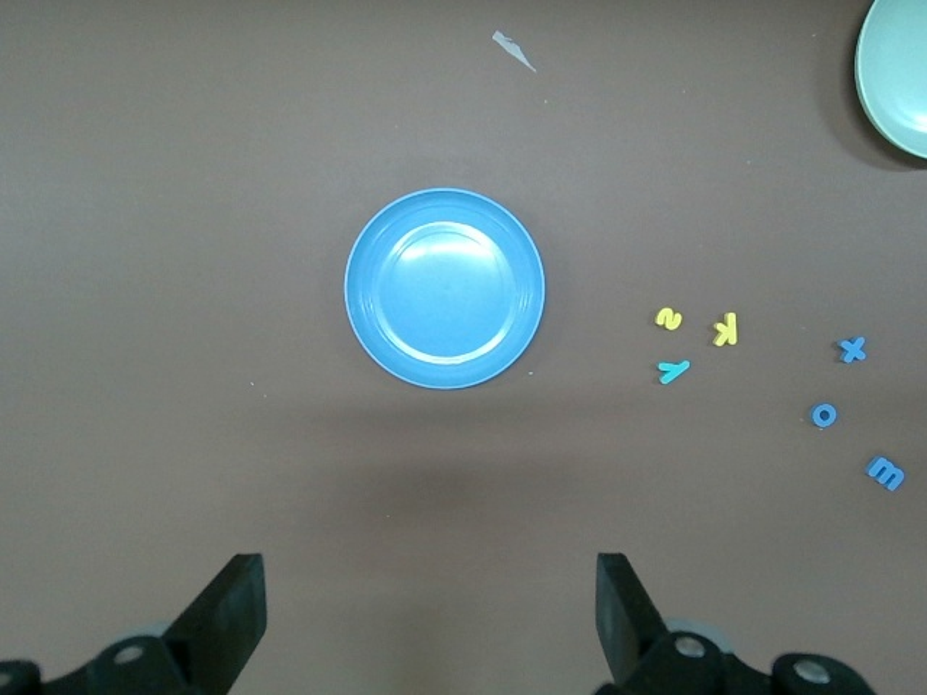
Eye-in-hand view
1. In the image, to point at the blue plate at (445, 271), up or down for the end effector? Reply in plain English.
Up, toward the blue plate at (445, 271).
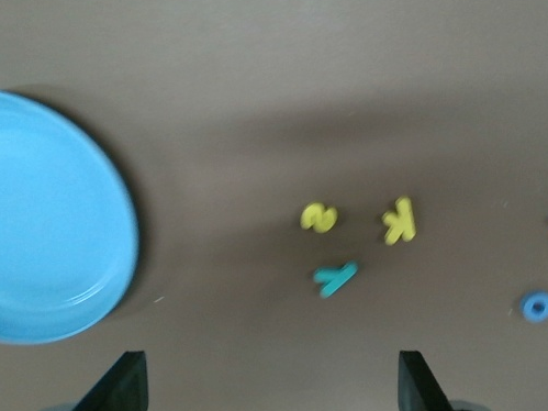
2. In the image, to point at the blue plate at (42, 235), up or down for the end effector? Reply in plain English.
Up, toward the blue plate.
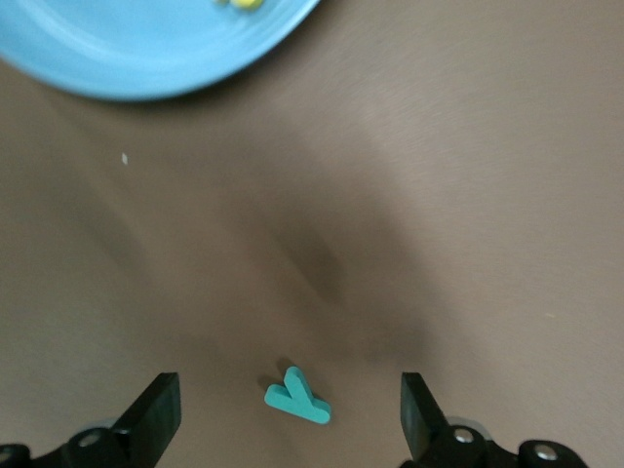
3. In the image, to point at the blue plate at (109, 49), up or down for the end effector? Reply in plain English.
Up, toward the blue plate.
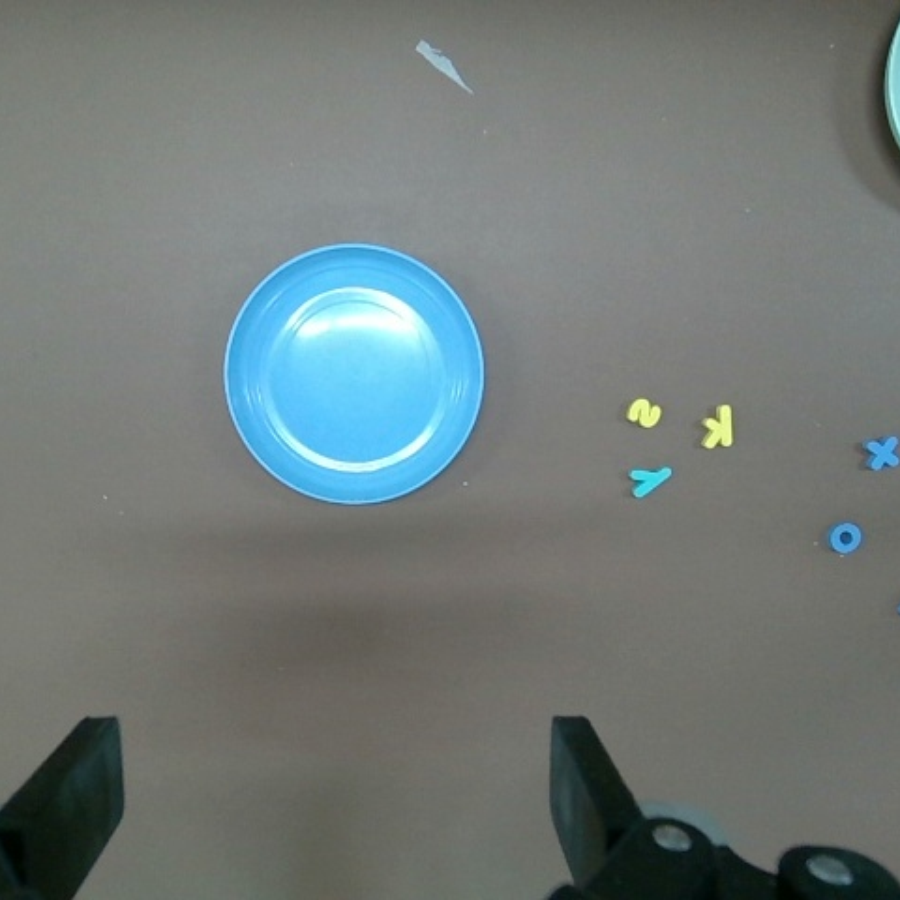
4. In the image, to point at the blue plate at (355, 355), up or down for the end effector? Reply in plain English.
Up, toward the blue plate at (355, 355).
